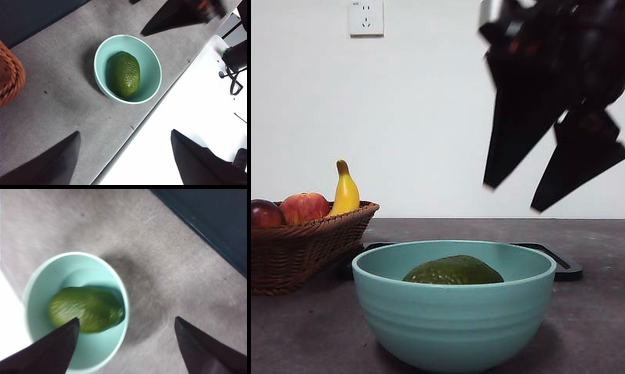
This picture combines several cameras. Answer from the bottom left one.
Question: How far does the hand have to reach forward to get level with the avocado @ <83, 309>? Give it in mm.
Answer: roughly 52 mm

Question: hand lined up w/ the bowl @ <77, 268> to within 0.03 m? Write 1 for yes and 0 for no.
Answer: 0

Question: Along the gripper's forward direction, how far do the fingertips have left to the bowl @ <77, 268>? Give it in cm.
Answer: roughly 9.9 cm

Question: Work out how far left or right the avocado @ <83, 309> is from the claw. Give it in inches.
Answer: left by 1.8 in

